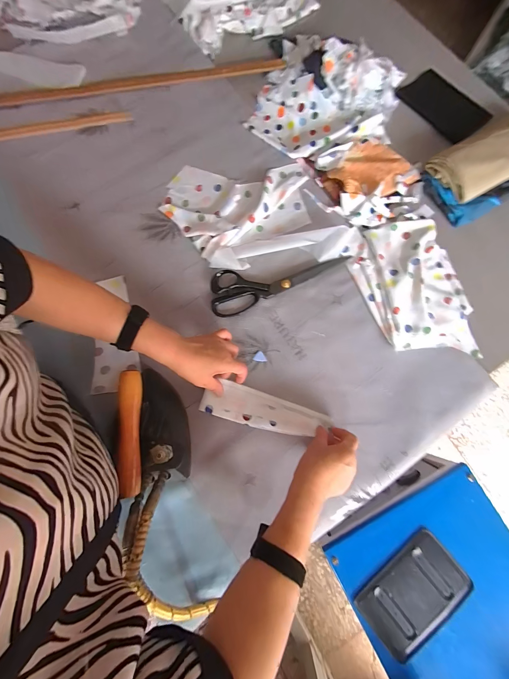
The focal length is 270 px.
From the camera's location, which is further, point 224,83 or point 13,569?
point 224,83

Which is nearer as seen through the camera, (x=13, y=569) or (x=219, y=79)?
(x=13, y=569)

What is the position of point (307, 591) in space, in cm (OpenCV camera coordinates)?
(21.8, 104.4, 112.9)

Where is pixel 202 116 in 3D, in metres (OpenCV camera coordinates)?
(-0.126, -0.542, 0.664)

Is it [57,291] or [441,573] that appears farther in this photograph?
[441,573]

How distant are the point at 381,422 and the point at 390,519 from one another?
27.0cm

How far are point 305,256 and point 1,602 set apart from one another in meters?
0.580

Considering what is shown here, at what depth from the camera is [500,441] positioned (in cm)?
130.2

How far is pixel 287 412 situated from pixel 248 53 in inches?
38.11

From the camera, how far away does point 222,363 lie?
0.440 m

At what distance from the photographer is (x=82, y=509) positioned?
25.9cm

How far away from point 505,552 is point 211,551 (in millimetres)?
644

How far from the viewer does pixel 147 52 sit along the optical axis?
72.4 centimetres

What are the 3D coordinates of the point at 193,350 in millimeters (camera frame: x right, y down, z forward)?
(-95, 17, 428)

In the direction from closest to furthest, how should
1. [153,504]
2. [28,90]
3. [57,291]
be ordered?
[57,291], [153,504], [28,90]

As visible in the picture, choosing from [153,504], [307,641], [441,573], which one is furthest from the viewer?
[307,641]

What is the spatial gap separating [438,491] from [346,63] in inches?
39.27

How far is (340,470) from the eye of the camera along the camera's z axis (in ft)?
1.309

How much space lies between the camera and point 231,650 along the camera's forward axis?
0.271m

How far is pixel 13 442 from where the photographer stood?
0.247 m

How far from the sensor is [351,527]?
0.621m

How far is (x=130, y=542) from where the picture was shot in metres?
0.361

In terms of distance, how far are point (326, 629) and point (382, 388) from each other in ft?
4.245
